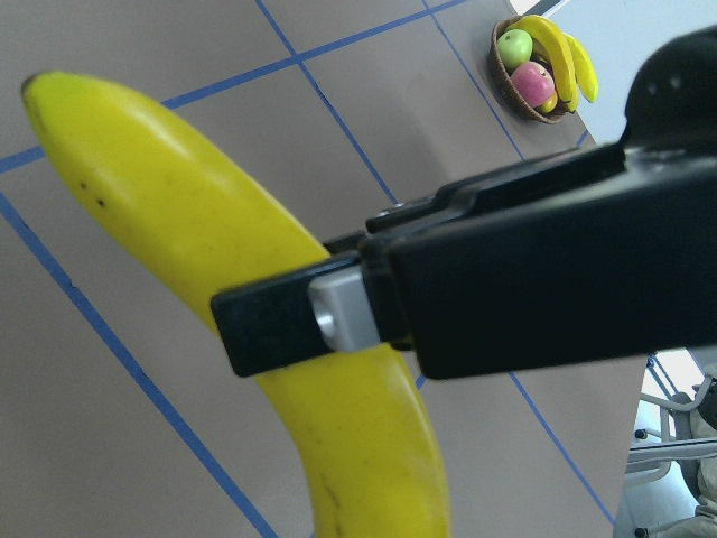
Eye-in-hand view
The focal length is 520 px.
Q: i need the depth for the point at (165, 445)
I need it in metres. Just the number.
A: 0.400
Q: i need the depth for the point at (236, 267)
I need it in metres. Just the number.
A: 0.131
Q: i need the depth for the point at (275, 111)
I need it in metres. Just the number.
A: 0.595
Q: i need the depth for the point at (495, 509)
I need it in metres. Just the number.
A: 0.615
